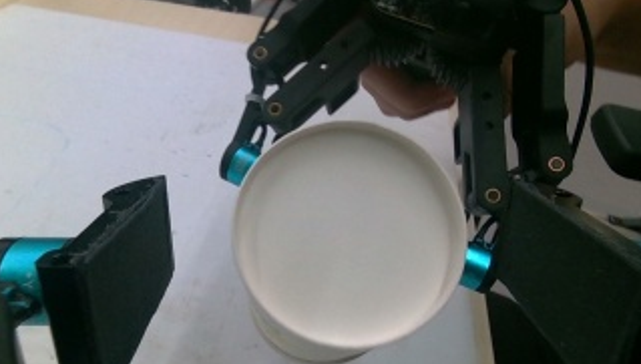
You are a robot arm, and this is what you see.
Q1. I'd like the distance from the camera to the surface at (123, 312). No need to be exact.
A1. Around 3 inches.

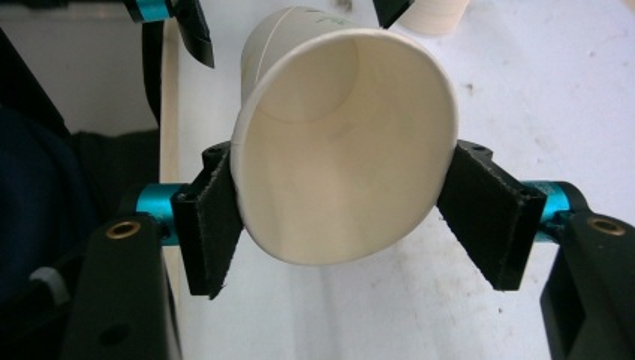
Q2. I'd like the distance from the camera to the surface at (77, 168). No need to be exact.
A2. Around 13 inches.

